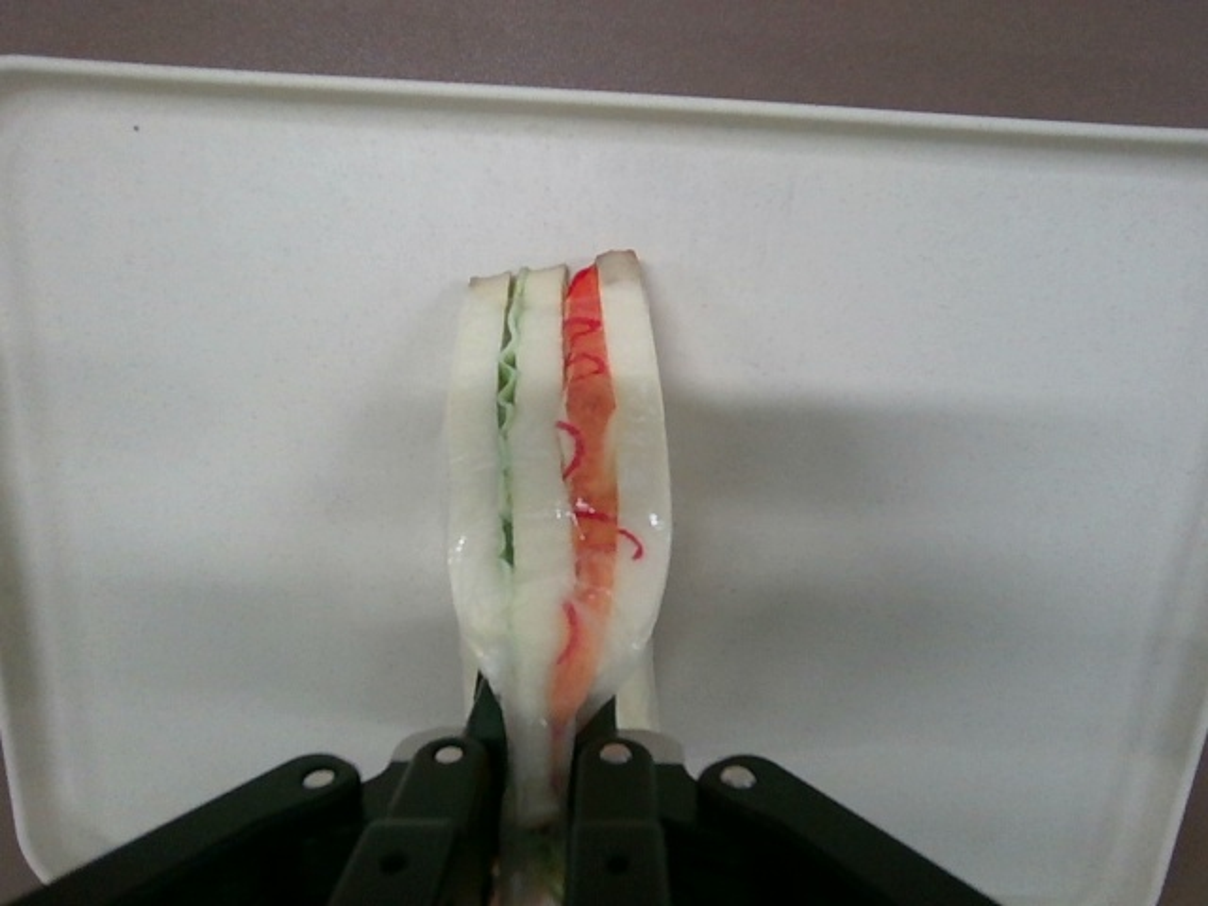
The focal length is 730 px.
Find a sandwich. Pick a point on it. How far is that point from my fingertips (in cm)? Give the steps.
Where the fingertips would meet: pixel (554, 697), depth ~ 16.3 cm
Sandwich: pixel (561, 548), depth ~ 14.5 cm
Forward = object depth - fingertip depth = 14.5 - 16.3 = -1.8 cm
Right of the fingertips ~ 0.3 cm
Down from the fingertips ~ -3.5 cm
Straight-line distance = sqrt(forward**2 + right**2 + down**2) = sqrt((-1.8)**2 + 0.3**2 + (-3.5)**2) = 3.9 cm
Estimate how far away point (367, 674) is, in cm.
23.6
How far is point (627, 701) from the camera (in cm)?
14.3
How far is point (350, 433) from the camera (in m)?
0.22
